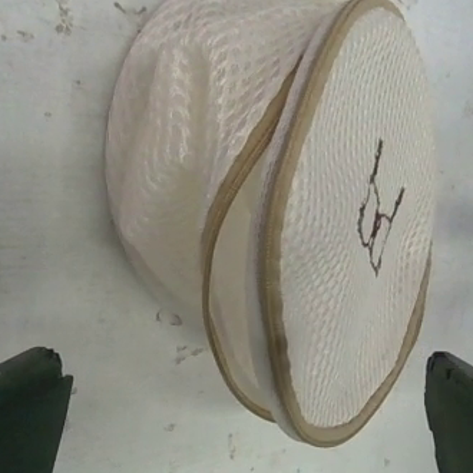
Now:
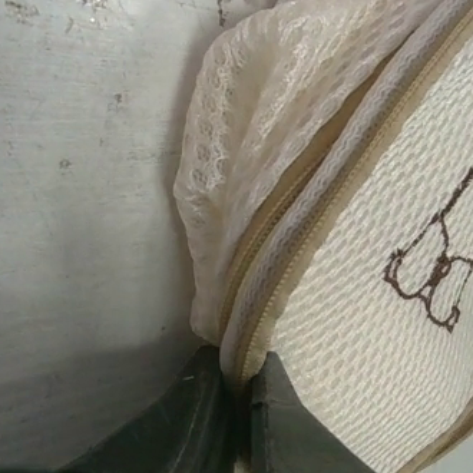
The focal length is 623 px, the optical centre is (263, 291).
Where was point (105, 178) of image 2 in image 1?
[74, 122]
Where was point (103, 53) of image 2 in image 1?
[72, 56]
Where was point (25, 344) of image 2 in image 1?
[27, 209]
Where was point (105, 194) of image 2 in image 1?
[74, 131]
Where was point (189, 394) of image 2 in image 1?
on the gripper
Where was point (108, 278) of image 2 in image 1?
[77, 181]
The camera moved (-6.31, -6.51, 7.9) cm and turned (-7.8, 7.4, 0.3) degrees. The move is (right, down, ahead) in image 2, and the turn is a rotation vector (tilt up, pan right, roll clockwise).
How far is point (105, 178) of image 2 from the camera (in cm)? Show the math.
Match in image 1: (74, 122)
Lens distortion: small
Without the rotation = (74, 122) rotated by (7.8, -7.4, -0.3) degrees = (-31, 17)
Shift in y = 17 - 178 = -161 px
Pixels from centre = 17 - 291 = -274 px
Depth = (focal length · move down - pixels from centre · move ahead) / shift = (623 · (-6.51) - (-274) · 7.9) / (-161) = (-4055.73 - (-2164.6)) / (-161) = -1891.13 / (-161) = 11.7 cm
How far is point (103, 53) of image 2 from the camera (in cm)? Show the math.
Match in image 1: (72, 56)
Lens distortion: small
Without the rotation = (72, 56) rotated by (7.8, -7.4, -0.3) degrees = (-38, -61)
Shift in x = -38 - 103 = -141 px
Pixels from centre = -38 - 263 = -301 px
Depth = (focal length · move right - pixels from centre · move ahead) / shift = (623 · (-6.31) - (-301) · 7.9) / (-141) = (-3931.13 - (-2377.9)) / (-141) = -1553.23 / (-141) = 11.0 cm
